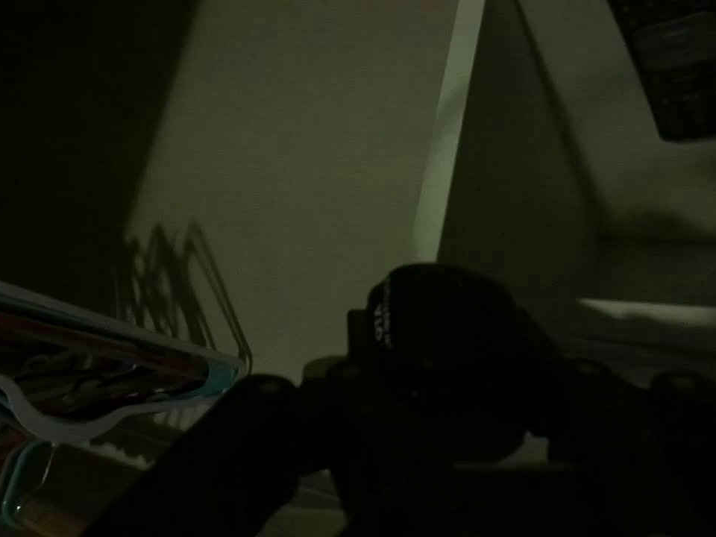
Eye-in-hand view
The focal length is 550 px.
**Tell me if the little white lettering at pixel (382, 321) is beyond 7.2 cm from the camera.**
Yes.

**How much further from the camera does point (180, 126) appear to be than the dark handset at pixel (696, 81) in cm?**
It's 71.5 cm farther away.

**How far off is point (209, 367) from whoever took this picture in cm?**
76.5 cm.

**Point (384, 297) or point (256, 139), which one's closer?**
Point (384, 297) is in front.

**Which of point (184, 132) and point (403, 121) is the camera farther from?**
Point (184, 132) is further.

